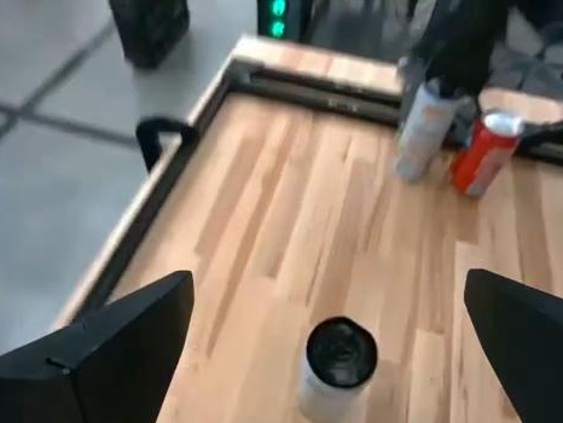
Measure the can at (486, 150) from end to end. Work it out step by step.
True size ≈ 12.8 cm
Endpoints: (462, 193), (509, 111)
Size in the image = √((509 - 462)² + (193 - 111)²) = 95 px
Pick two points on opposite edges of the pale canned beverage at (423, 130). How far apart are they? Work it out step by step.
True size ≈ 5.8 cm
Endpoints: (405, 123), (444, 139)
Size in the image = √((444 - 405)² + (139 - 123)²) = 42 px
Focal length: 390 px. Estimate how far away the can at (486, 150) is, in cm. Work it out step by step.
Distance from the camera = focal length × true size / size in the image = 390 × 12.8 / 95 = 52.5 cm
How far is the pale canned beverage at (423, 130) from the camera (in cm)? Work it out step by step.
Distance from the camera = focal length × true size / size in the image = 390 × 5.8 / 42 = 53.9 cm
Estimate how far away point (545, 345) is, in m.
0.077
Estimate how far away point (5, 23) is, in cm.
226.1
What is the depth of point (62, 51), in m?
2.146
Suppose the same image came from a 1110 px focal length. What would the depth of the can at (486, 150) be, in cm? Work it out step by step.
Distance from the camera = focal length × true size / size in the image = 1110 × 12.8 / 95 = 149.6 cm
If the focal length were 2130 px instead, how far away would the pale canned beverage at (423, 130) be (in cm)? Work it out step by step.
Distance from the camera = focal length × true size / size in the image = 2130 × 5.8 / 42 = 294.1 cm
